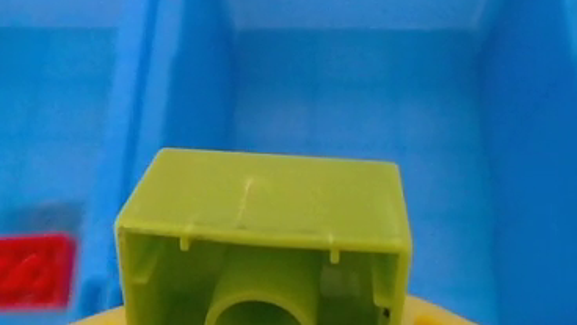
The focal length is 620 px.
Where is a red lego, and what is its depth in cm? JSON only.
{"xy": [18, 272], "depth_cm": 27.4}
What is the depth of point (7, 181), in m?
0.318
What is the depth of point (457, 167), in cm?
29.6
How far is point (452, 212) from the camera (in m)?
0.288
